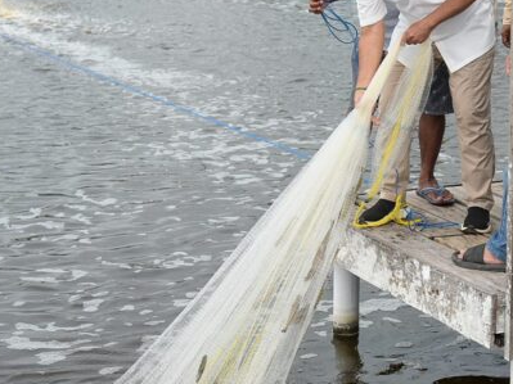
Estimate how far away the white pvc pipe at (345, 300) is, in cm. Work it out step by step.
Opposite edges: (345, 269), (345, 335)
True size ≈ 34.0 cm
Size in the image = 335 - 269 = 66 px
Focal length ≈ 1350 px
Distance = focal length * true size / size in the image = 1350 * 34.0 / 66 = 695.5 cm
